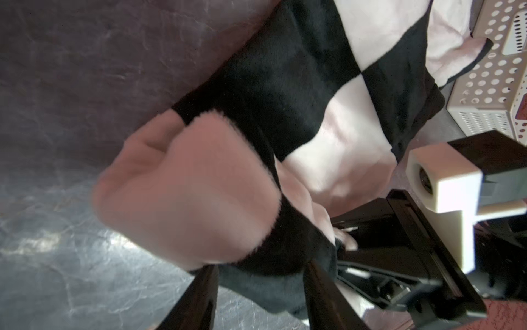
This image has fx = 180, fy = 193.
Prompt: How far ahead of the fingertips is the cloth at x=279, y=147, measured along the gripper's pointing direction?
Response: That'd be 0.086 m.

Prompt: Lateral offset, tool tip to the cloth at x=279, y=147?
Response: 0.015 m to the right, more or less.

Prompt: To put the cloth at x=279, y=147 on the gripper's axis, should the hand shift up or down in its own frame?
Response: It's up.

